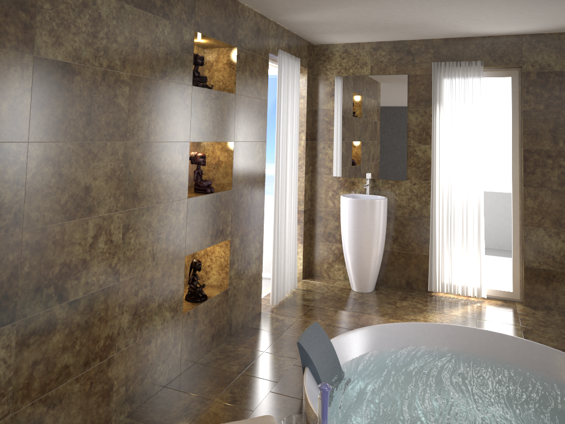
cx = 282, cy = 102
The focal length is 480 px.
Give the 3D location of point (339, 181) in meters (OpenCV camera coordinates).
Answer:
(0.60, 0.85, 5.07)

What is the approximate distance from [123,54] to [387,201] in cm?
310

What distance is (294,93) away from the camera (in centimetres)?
464

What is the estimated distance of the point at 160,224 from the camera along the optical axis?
2756 mm

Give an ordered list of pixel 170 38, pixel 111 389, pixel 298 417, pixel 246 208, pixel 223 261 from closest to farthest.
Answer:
1. pixel 298 417
2. pixel 111 389
3. pixel 170 38
4. pixel 223 261
5. pixel 246 208

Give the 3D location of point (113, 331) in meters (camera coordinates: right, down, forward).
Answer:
(-0.85, 1.16, 2.40)

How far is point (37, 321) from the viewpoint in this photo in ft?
6.52

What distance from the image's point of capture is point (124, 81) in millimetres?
2479

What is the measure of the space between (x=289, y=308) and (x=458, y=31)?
115 inches

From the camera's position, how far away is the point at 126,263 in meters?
2.49

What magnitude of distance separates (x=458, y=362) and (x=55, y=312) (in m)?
2.40

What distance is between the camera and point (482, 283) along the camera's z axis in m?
4.47

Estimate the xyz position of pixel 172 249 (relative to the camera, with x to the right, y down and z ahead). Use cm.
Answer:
(-66, 89, 286)

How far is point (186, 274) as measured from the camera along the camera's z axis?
349cm

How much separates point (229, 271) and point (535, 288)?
111 inches

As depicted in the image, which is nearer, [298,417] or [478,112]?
[298,417]

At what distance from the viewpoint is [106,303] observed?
2.35 meters

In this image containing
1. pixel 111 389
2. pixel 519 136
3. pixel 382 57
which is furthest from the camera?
pixel 382 57

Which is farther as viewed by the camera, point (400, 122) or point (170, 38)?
point (400, 122)

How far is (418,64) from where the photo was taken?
4844mm

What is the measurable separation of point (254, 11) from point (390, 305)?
2.84 meters

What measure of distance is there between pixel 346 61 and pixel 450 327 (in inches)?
109

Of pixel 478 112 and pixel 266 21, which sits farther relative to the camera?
pixel 478 112
